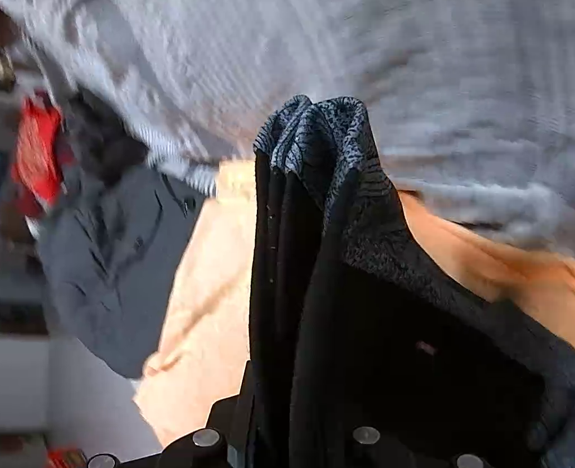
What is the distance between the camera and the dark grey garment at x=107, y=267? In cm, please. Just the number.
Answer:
64.1
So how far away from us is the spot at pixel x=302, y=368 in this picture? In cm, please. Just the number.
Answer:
7.3
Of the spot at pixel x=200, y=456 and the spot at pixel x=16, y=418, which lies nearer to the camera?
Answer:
spot at pixel x=200, y=456
